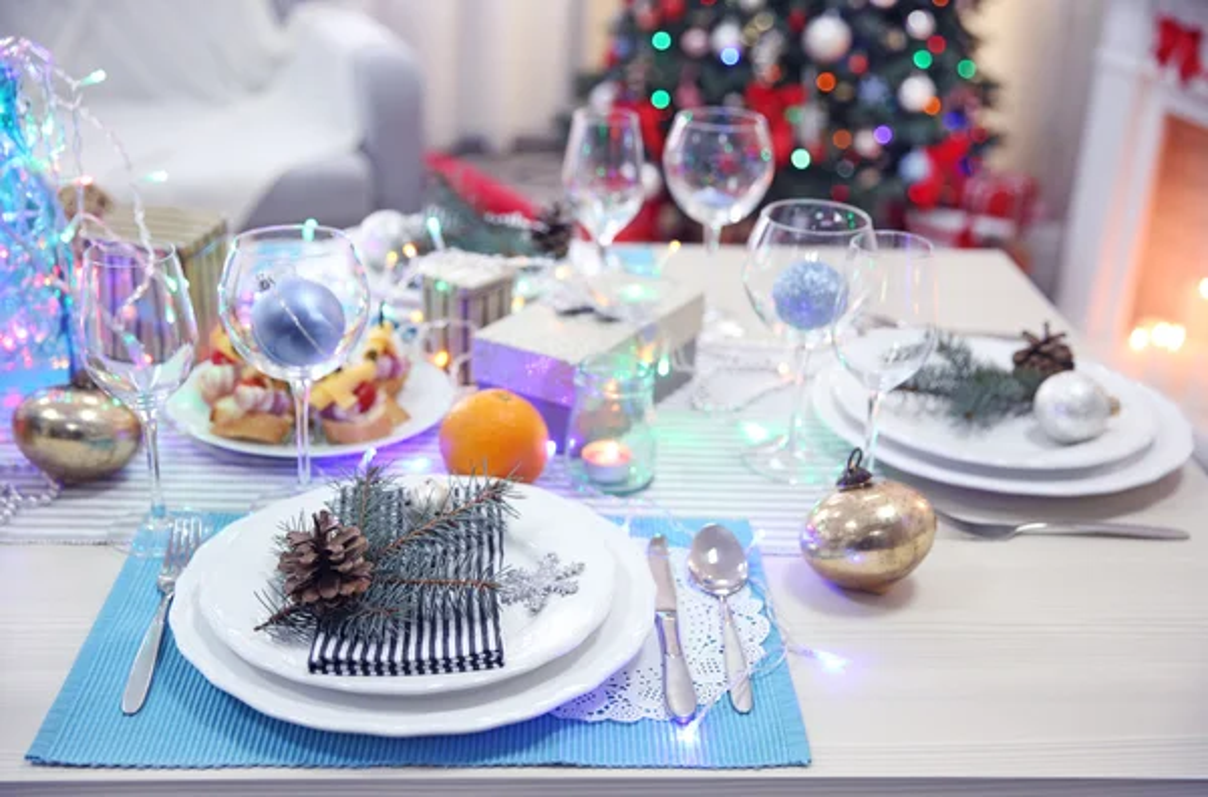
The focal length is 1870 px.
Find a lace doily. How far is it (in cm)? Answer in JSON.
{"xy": [699, 655], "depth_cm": 116.2}
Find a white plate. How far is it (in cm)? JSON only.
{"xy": [425, 707], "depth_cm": 107.3}
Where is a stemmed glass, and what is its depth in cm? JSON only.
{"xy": [137, 351], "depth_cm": 122.5}
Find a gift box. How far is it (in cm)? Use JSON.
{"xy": [578, 339], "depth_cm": 143.8}
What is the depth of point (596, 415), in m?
1.381
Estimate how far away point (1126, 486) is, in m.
1.367
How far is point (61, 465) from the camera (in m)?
1.323
